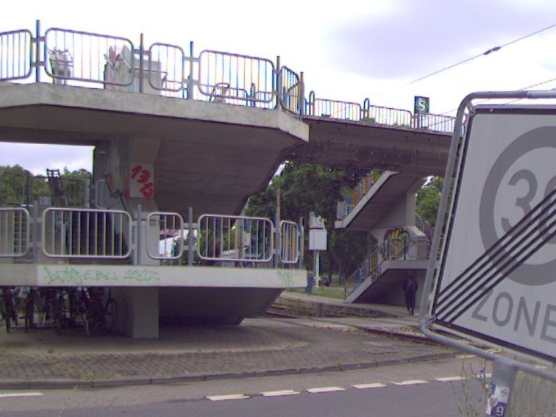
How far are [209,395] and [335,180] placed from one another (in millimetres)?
32889

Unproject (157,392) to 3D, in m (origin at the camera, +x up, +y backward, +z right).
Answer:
(-2.15, -8.81, -1.46)

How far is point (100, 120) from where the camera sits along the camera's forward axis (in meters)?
14.0

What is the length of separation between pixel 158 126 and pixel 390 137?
1204 centimetres

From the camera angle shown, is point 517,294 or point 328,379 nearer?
point 517,294

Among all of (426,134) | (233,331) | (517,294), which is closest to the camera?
(517,294)

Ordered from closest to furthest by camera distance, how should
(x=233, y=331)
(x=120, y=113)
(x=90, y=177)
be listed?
1. (x=120, y=113)
2. (x=233, y=331)
3. (x=90, y=177)

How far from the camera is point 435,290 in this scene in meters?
2.70

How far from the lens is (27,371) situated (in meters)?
10.1

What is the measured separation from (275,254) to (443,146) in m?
13.4

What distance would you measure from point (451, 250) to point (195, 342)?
1117cm

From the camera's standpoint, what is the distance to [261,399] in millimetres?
8317

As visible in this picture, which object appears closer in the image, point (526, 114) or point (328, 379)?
point (526, 114)

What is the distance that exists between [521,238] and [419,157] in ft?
80.6

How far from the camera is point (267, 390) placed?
9.03 meters

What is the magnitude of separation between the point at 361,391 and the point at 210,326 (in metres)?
7.93

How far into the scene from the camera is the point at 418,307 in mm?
2775

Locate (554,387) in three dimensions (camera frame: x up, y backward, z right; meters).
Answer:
(-2.25, -9.09, 3.65)

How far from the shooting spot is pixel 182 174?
16.8 m

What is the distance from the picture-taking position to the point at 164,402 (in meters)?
8.31

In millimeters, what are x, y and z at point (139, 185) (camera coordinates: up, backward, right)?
(440, -15644, -2868)

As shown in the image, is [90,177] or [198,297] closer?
[198,297]

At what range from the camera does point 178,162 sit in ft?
53.4
